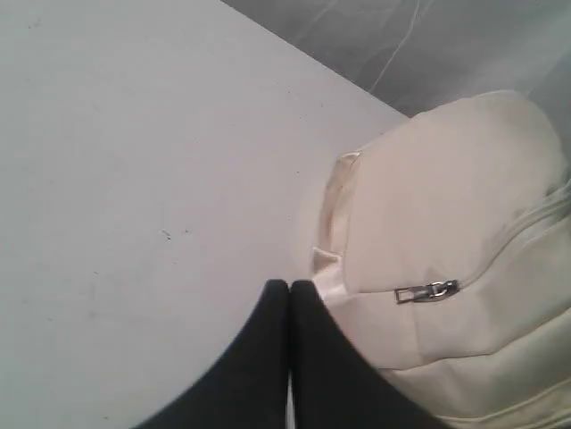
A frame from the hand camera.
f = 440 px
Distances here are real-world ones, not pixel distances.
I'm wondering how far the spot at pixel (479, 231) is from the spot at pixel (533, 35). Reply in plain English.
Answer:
Best guess: 528 mm.
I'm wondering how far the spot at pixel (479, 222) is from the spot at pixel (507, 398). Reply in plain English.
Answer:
Best guess: 101 mm.
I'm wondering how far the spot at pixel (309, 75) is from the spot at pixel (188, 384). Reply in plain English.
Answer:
Best guess: 504 mm.
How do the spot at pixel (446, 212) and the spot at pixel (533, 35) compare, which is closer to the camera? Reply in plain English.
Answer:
Pretty sure it's the spot at pixel (446, 212).
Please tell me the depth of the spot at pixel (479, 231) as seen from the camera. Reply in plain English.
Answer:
About 278 mm from the camera.
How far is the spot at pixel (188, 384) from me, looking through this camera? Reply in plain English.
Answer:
Roughly 251 mm.
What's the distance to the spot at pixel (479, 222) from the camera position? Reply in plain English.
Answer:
About 281 mm.
